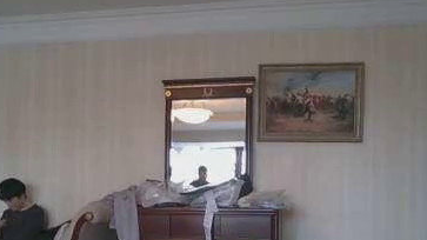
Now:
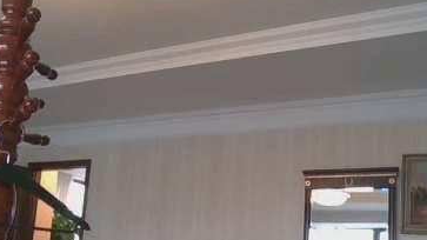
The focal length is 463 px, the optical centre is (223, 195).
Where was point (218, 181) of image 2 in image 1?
[73, 93]
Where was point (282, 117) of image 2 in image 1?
[140, 23]
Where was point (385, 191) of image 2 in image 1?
[242, 101]
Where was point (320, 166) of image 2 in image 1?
[179, 76]
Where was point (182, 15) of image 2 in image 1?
out of view
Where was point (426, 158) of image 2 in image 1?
[280, 68]
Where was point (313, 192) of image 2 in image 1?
[173, 104]
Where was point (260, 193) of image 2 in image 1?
[119, 105]
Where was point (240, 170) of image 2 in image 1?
[97, 80]
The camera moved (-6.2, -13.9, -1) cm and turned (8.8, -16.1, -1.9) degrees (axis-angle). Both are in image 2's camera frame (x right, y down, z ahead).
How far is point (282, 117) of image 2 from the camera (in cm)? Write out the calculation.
Match in image 1: (140, 23)
Lens distortion: small
Without the rotation = (140, 23) rotated by (-8.8, 16.1, 1.9) degrees = (276, 101)
Parallax in y = 101 − 117 = -16 px
Pixels from centre = 101 − 195 = -94 px
Depth = (focal length × move down − pixels from centre × move ahead) / parallax = (463 × (-13.9) − (-94) × (-1)) / (-16) = (-6435.7 − 94) / (-16) = -6529.7 / (-16) = 408.1 cm
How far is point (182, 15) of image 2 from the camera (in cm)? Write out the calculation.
Match in image 1: out of view, so can't triangulate
Depth ≈ 296.7 cm
